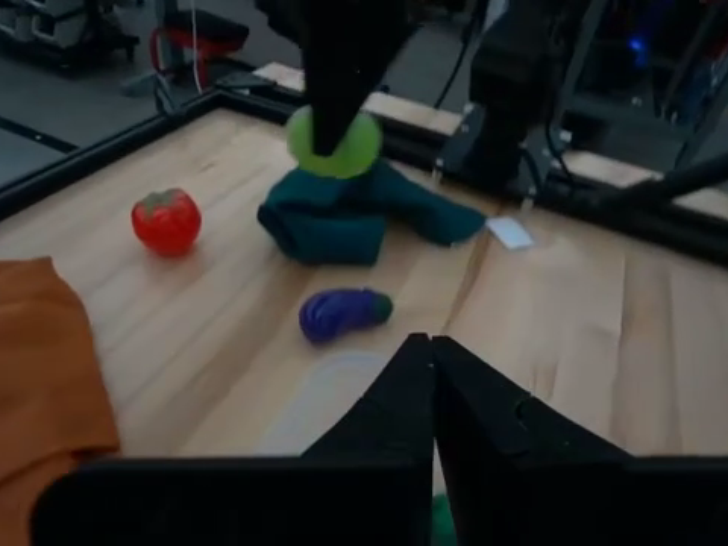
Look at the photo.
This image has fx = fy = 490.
<question>Let's figure out how wide the red tomato is. [centimeters] Leave out the unit.</question>
<answer>5.4</answer>
